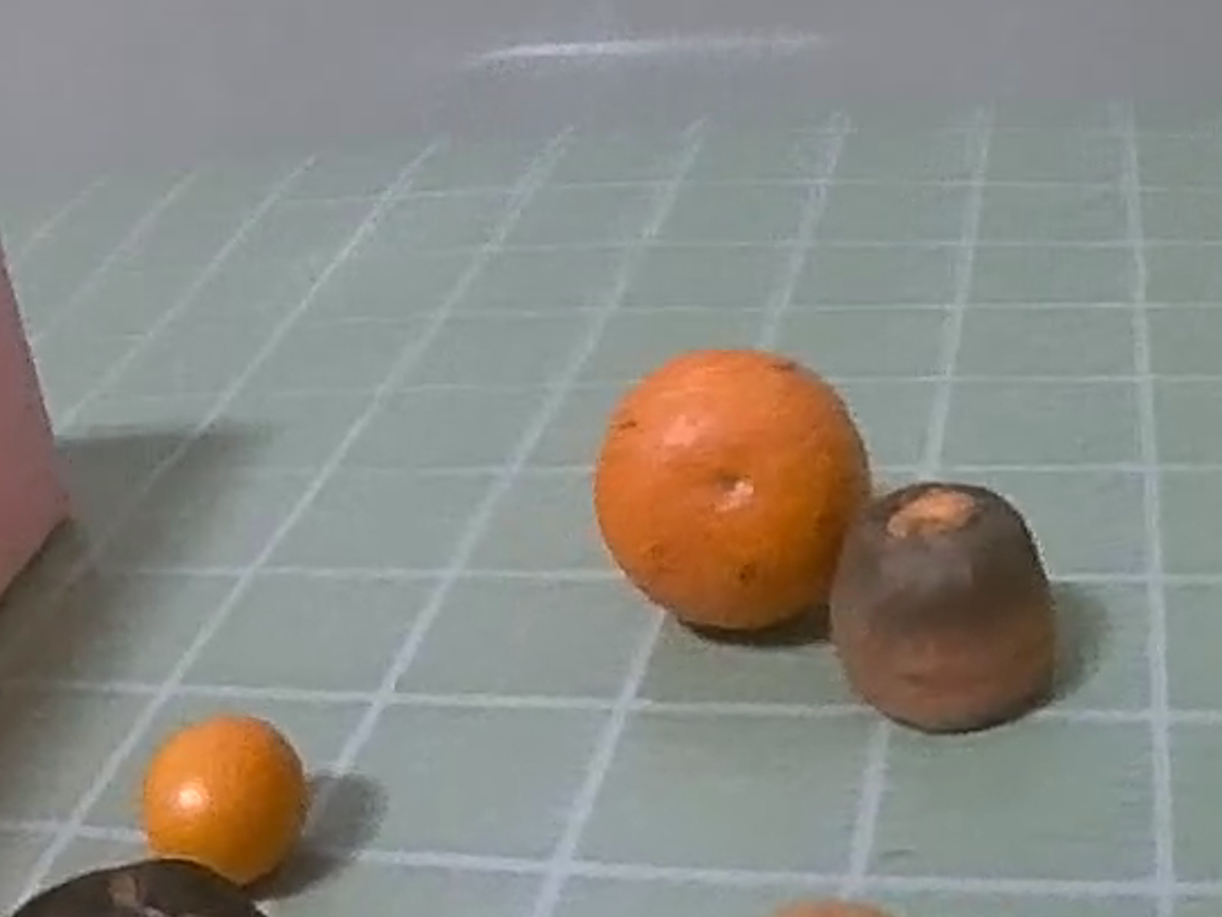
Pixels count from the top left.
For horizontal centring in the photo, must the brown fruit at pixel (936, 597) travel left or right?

left

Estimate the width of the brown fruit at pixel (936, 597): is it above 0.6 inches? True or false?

true

